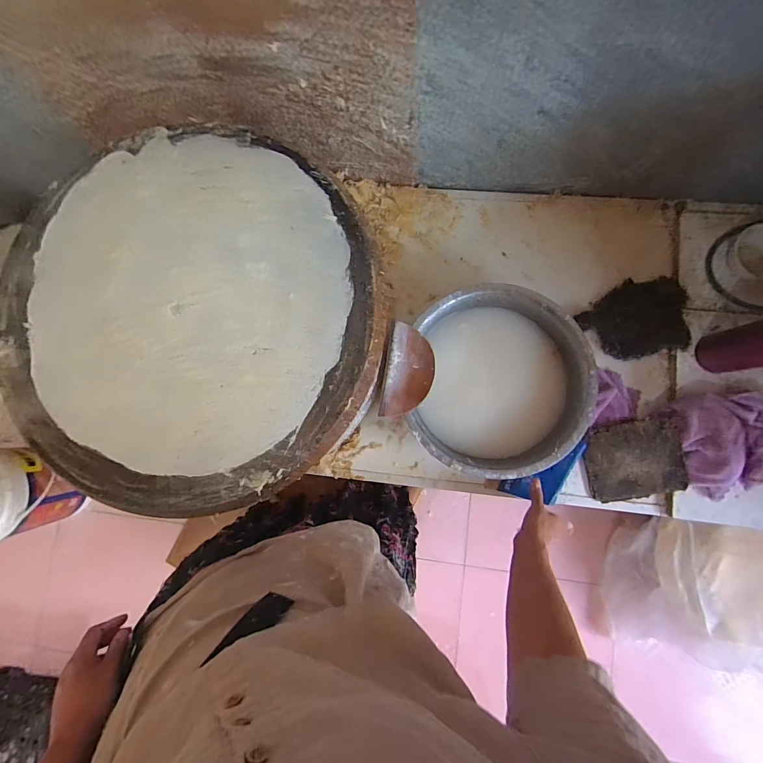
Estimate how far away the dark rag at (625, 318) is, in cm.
71.5
